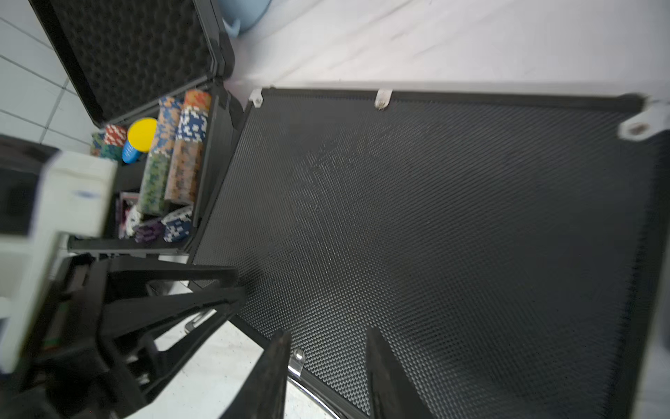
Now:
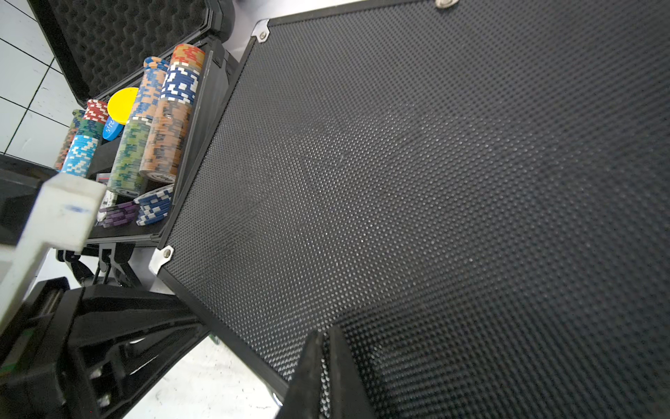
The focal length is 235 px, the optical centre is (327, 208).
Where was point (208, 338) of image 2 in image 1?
[227, 324]
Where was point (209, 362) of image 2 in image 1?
[223, 343]
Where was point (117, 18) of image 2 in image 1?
[129, 54]
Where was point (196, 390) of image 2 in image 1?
[215, 364]
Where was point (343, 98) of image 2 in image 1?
[319, 166]
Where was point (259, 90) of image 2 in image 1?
[260, 146]
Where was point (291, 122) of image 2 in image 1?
[284, 177]
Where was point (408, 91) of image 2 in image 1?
[359, 169]
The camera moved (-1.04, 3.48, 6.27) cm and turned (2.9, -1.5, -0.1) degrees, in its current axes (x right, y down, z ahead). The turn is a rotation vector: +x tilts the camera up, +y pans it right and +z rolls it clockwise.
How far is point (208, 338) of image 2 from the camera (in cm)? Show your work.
Same point in image 1: (227, 324)
Lens distortion: small, but non-square pixels can throw off triangulation
Depth by eye ≈ 20.5 cm
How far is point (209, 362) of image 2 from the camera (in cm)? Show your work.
Same point in image 1: (223, 343)
Lens distortion: small, but non-square pixels can throw off triangulation
Depth by eye ≈ 19.8 cm
